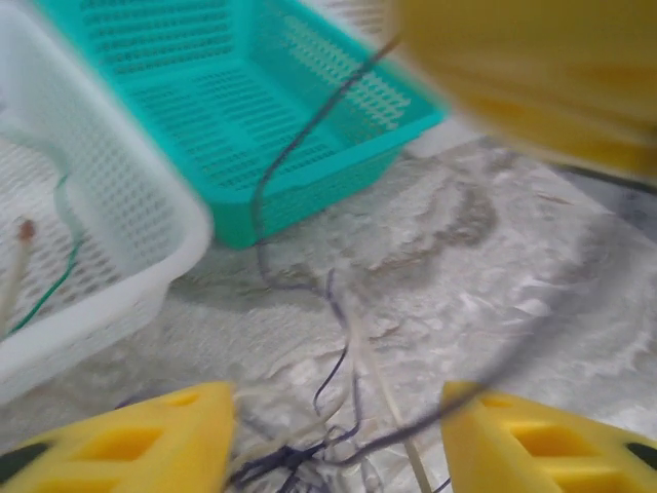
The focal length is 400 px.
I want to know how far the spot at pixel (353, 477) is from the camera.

26.4 cm

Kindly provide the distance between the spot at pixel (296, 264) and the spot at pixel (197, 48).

33.9 cm

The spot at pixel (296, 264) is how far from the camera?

36.3 cm

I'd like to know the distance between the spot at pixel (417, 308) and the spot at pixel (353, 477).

14.8 cm

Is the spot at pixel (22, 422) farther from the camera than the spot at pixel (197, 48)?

no

